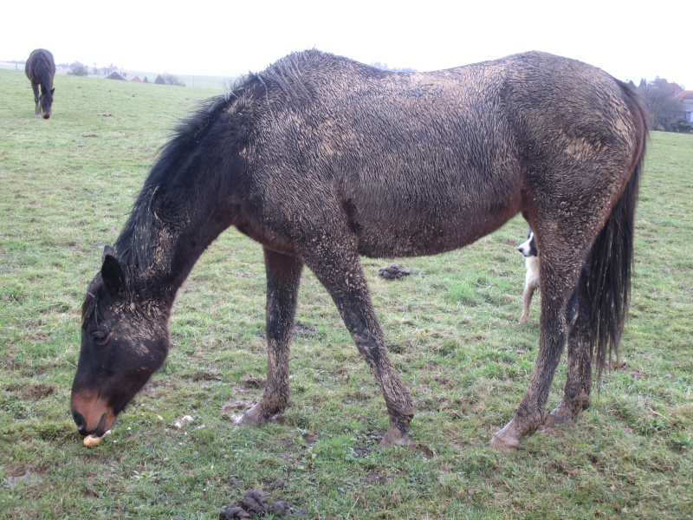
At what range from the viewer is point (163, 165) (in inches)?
134

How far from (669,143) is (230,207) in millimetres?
26669

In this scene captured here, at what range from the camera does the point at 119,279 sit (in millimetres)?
3172

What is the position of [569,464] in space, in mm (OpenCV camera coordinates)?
(1475, 1354, 3467)

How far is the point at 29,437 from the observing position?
3.54m

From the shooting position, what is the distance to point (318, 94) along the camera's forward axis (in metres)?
3.46

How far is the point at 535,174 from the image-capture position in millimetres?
3510

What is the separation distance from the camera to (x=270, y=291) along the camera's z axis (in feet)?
13.5

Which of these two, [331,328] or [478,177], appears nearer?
[478,177]

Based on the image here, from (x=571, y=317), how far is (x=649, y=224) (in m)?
7.75

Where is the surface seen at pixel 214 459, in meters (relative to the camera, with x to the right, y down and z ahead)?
(-0.87, 1.32, 3.46)

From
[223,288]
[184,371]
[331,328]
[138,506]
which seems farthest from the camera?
[223,288]

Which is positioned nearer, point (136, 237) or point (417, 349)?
point (136, 237)

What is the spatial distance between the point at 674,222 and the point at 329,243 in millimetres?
9608

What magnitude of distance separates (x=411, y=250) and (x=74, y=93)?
94.3 ft

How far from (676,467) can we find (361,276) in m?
2.38

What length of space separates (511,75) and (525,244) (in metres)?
2.93

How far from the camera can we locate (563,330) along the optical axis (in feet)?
12.1

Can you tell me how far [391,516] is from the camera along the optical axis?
9.91ft

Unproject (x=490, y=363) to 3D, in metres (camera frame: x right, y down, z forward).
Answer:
(1.30, 0.93, 4.73)

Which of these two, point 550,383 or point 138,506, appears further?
point 550,383

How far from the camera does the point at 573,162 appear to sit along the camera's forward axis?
3424 millimetres

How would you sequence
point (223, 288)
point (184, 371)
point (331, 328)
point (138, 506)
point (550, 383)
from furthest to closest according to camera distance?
point (223, 288) > point (331, 328) > point (184, 371) > point (550, 383) > point (138, 506)
